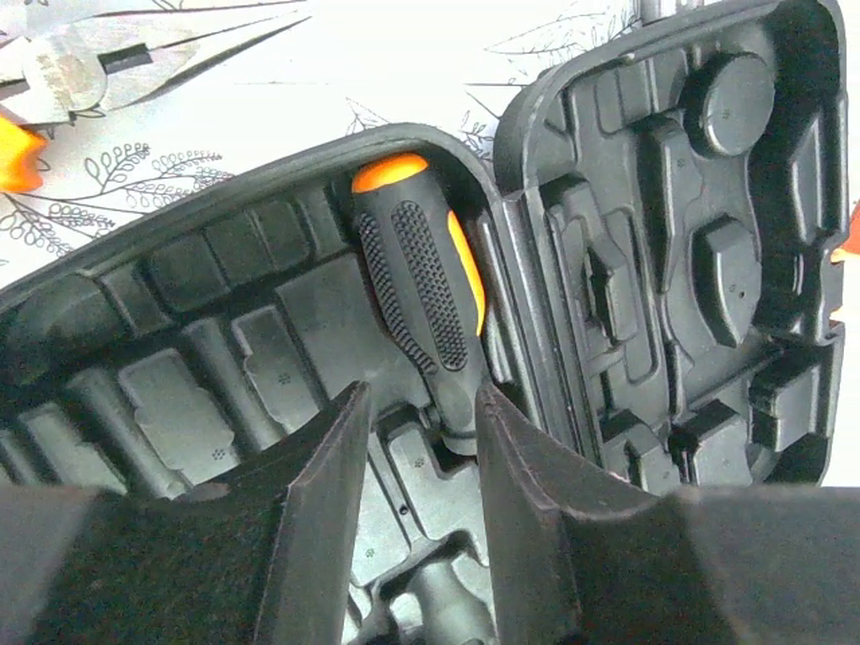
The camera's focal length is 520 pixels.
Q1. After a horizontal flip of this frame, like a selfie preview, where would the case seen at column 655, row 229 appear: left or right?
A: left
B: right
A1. A

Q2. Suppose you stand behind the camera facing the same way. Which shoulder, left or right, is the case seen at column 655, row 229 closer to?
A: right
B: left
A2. A

